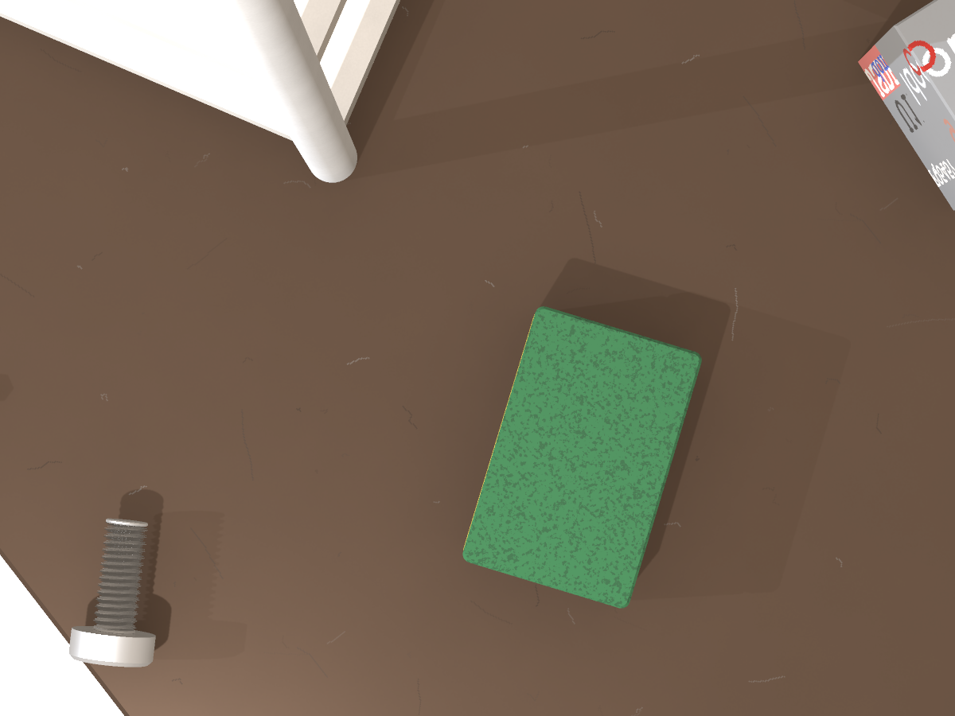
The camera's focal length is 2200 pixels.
Give me the depth of the point at (353,383). -> The depth is 32.3 inches.
Estimate the true distance between the sponge seen at (582,457) and the bolt seen at (117,605). -> I get 7.0 inches.
Is the point at (762,529) less than 17 inches out from the lens? Return a boolean. -> false
What's the distance to the sponge seen at (582,457) from the camera position? -> It's 30.8 inches away.
